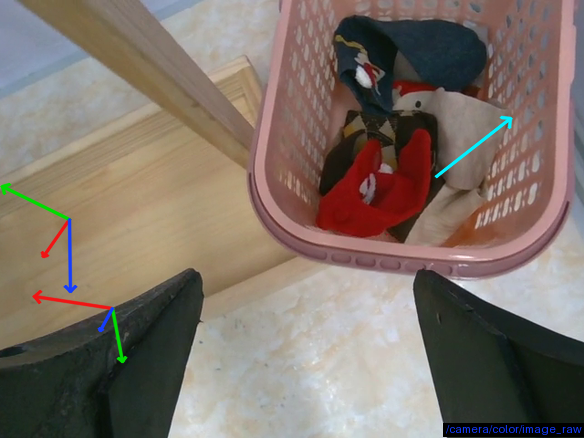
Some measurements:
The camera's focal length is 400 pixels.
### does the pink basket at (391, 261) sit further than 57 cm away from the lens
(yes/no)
No

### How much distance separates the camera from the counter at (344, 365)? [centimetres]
About 39.4 cm

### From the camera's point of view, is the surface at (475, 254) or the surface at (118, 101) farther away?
The surface at (118, 101)

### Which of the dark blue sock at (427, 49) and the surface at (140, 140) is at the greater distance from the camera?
The surface at (140, 140)

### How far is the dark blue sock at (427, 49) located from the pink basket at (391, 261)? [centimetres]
About 23.1 cm

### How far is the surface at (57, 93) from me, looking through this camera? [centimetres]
About 53.6 cm

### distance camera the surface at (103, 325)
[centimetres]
About 9.3 cm

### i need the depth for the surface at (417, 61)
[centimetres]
About 35.4 cm

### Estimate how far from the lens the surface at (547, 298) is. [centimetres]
About 36.1 cm

